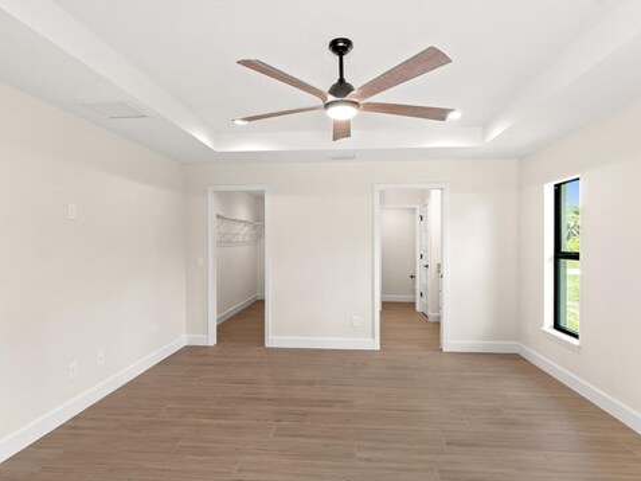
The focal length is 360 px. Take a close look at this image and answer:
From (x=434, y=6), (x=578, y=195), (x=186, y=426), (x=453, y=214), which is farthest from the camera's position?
(x=453, y=214)

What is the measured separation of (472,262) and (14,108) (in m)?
4.57

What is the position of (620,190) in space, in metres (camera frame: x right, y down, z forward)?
(2.27, -0.38, 2.76)

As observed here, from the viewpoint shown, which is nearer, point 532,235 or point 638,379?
point 638,379

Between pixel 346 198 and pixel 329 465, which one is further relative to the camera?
pixel 346 198

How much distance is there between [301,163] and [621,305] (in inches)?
138

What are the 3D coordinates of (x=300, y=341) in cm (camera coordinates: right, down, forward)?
(-26, 131, 468)

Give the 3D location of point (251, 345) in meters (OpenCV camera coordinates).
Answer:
(-0.90, 1.39, 4.78)

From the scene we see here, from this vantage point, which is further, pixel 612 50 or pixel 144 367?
pixel 144 367

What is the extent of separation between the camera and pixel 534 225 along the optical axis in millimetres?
4057

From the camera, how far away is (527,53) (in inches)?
91.9

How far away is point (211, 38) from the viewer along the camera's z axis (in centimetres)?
217

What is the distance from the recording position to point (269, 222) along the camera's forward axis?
473cm

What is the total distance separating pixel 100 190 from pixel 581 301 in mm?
4393

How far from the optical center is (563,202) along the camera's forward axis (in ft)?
12.3

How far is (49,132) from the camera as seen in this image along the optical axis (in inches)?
105

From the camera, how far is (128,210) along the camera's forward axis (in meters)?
3.60

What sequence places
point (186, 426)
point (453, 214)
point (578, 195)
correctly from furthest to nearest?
1. point (453, 214)
2. point (578, 195)
3. point (186, 426)

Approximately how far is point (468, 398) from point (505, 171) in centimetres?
275

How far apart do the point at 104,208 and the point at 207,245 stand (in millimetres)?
1631

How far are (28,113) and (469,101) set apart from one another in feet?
11.1

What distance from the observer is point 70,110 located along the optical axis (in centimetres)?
281

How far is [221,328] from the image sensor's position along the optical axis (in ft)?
18.9
